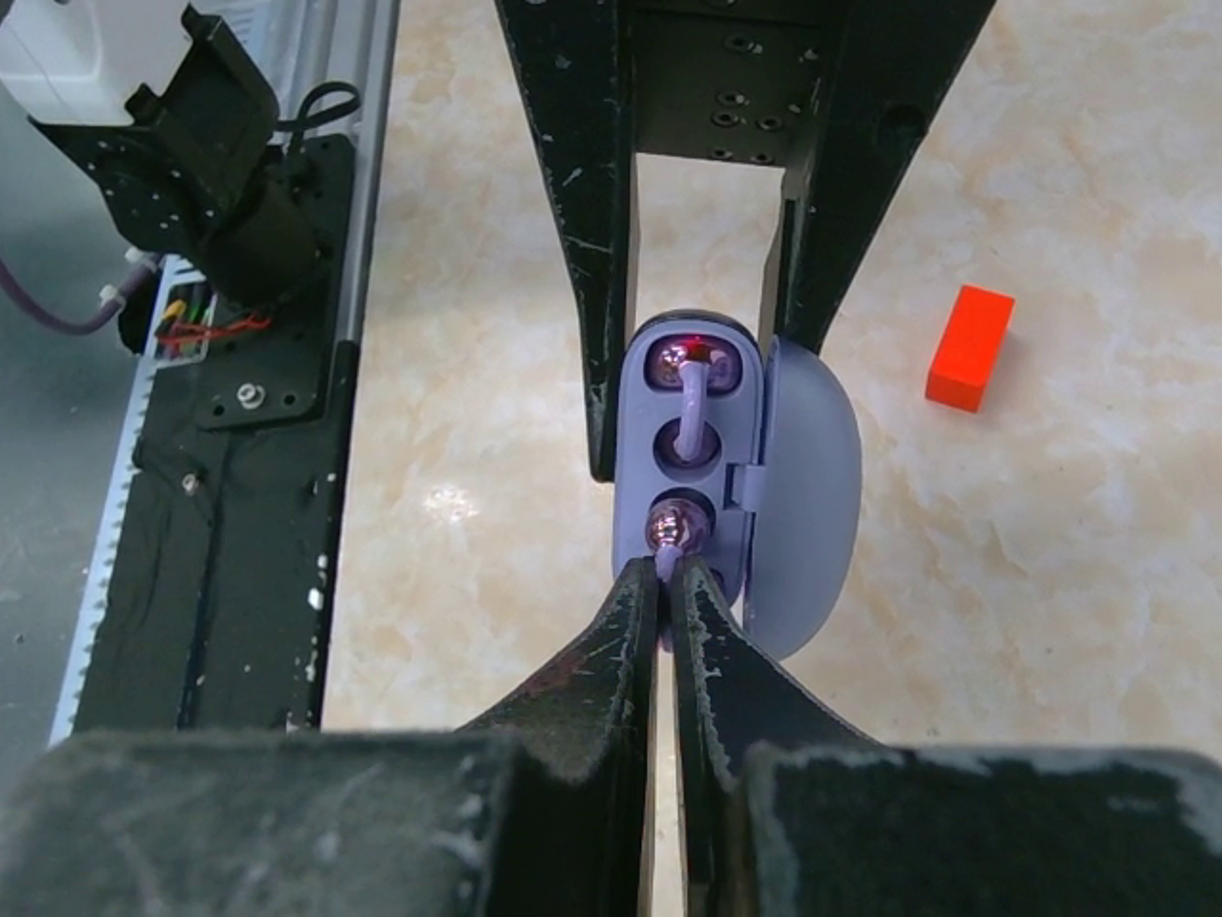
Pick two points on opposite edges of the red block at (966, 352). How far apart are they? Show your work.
True size ≈ 5.5 cm
Edges: (948, 405), (988, 292)
Size in pixels = √((988 - 948)² + (405 - 292)²) = 120 px
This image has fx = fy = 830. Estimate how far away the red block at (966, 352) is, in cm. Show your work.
Distance from the camera = focal length · true size / size in pixels = 830 · 5.5 / 120 = 38.0 cm
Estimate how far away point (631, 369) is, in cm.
15.3
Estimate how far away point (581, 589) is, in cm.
37.5
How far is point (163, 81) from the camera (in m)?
0.337
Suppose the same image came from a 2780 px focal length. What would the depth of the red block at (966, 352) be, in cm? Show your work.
Distance from the camera = focal length · true size / size in pixels = 2780 · 5.5 / 120 = 127.4 cm
